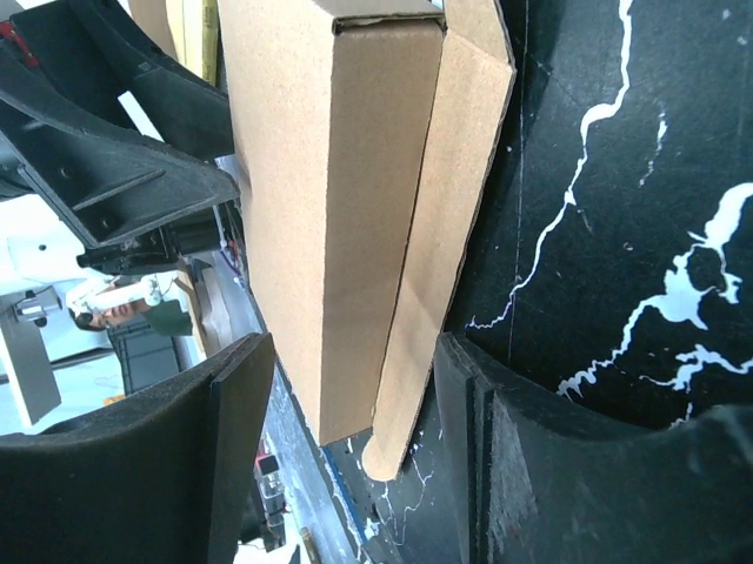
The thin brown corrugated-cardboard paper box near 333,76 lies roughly 8 cm from the fingertips.
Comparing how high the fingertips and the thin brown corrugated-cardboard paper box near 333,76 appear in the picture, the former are lower.
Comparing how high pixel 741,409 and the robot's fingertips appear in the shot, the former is lower.
